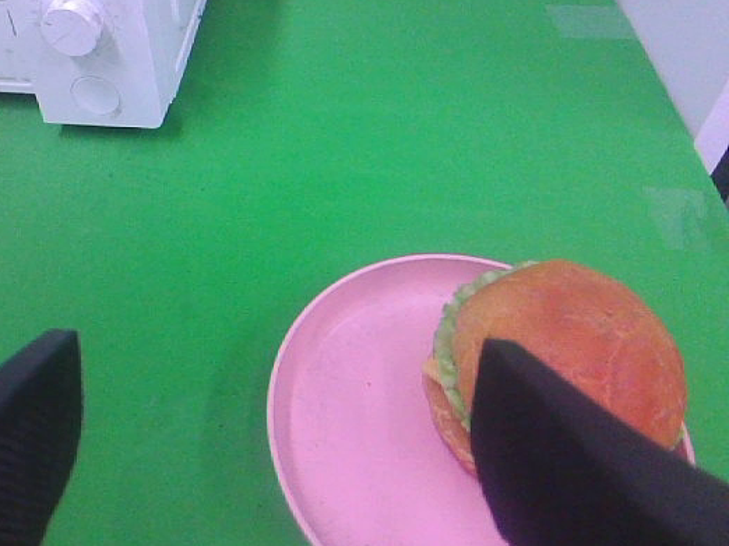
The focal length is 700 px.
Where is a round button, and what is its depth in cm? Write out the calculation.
Position in the image: (94, 94)
Opposite edges: (73, 95), (119, 95)
Apparent size = 119 - 73 = 46 px
True size: about 3.4 cm
Depth = focal length * true size / apparent size = 700 * 3.4 / 46 = 51.7 cm
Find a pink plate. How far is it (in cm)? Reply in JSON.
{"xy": [376, 489], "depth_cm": 34.1}
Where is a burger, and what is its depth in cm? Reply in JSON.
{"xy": [571, 314], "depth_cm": 28.3}
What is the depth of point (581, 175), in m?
0.487
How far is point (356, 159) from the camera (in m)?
0.511
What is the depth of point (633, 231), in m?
0.450
